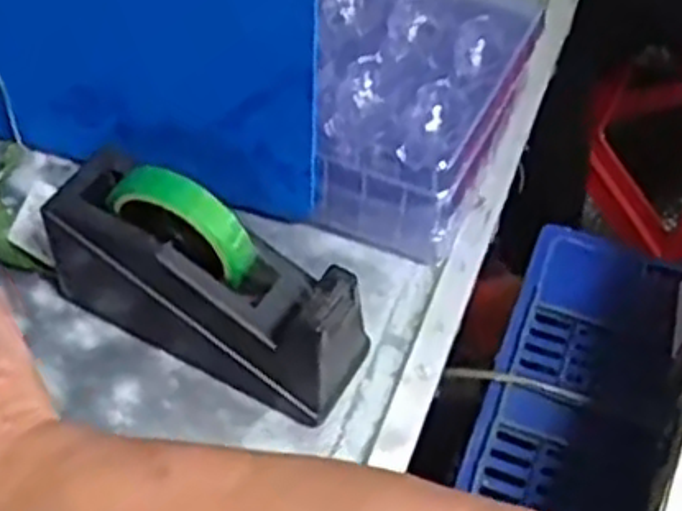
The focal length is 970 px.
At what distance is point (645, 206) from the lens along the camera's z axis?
1.378 meters

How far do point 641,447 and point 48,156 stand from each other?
22.57 inches

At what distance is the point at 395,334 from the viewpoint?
671 millimetres

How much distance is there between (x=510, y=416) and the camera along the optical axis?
89.7 cm

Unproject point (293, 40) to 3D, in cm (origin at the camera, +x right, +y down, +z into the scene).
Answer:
(-2.9, -13.2, 59.7)

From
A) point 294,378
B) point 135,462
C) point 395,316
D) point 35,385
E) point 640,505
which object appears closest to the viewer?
point 135,462

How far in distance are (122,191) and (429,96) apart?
22.1 cm

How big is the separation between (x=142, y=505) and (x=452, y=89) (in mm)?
364

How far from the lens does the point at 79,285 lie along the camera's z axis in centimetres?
68.0

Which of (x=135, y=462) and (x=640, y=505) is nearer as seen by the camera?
(x=135, y=462)

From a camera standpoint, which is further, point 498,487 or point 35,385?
point 498,487

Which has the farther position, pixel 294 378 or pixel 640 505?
pixel 640 505

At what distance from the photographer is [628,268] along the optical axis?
0.991 m

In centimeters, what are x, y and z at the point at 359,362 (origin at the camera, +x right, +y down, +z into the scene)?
(1.2, 7.0, 63.8)

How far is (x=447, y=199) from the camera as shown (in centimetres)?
66.0

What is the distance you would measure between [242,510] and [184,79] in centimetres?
32.8

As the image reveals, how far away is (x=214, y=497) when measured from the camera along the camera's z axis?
456 mm

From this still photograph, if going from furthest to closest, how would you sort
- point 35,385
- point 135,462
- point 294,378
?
point 294,378 > point 35,385 > point 135,462

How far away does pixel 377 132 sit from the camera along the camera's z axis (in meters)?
0.705

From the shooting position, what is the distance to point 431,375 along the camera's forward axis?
652 mm

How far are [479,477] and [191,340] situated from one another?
348 mm

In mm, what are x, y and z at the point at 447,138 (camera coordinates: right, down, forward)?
(73, -80, 658)

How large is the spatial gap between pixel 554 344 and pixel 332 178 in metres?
0.389
